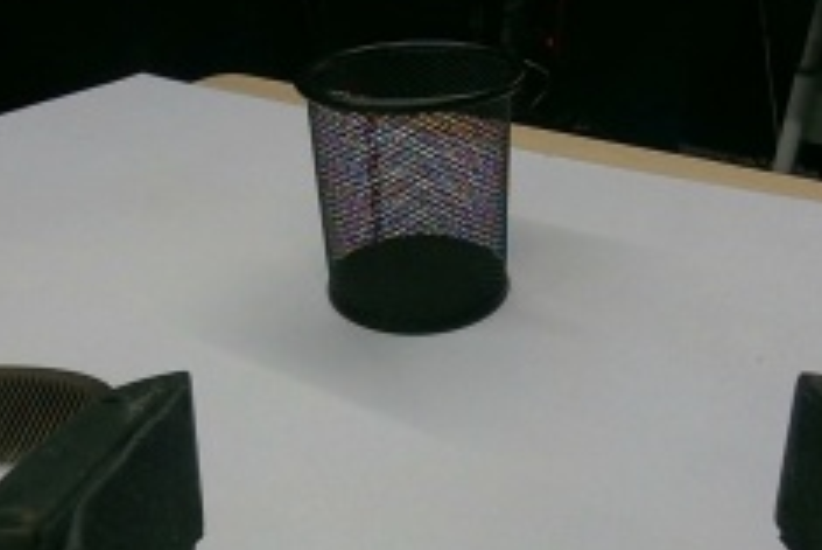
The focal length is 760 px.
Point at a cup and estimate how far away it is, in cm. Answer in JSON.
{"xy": [414, 190], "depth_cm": 28.6}
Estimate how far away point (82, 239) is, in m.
0.405
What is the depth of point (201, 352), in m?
0.319
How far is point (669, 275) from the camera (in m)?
0.359
